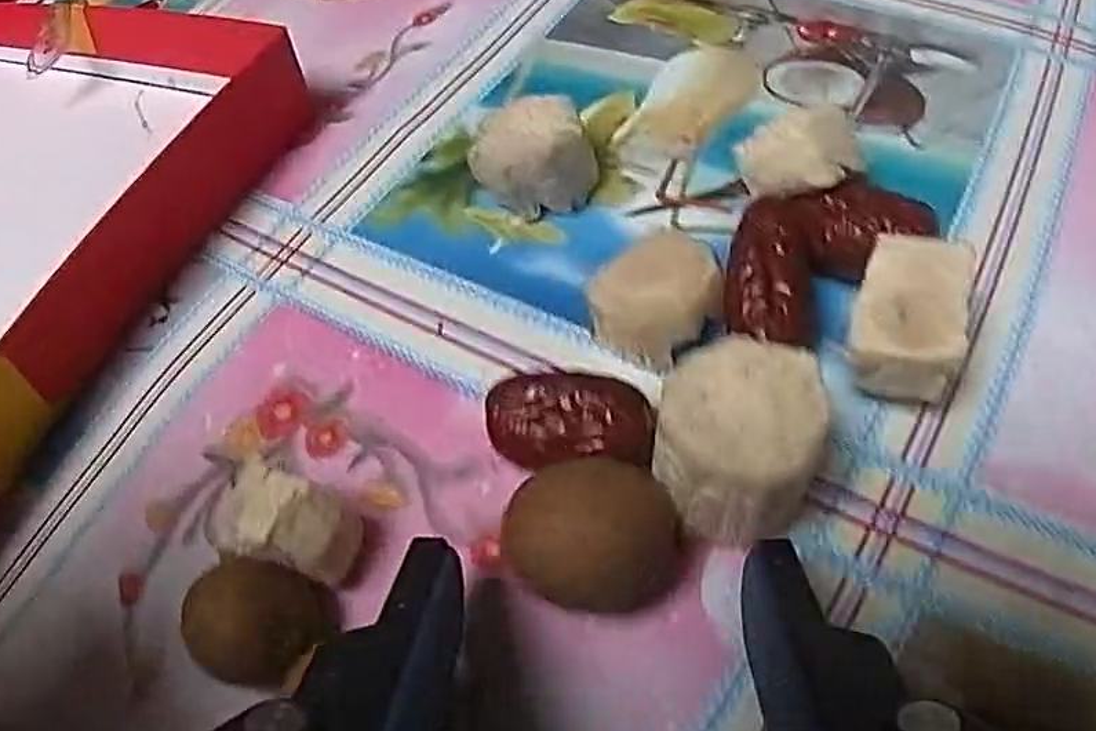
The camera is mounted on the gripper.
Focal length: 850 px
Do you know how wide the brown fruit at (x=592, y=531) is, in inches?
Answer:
1.0
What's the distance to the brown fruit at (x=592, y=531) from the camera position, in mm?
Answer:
115
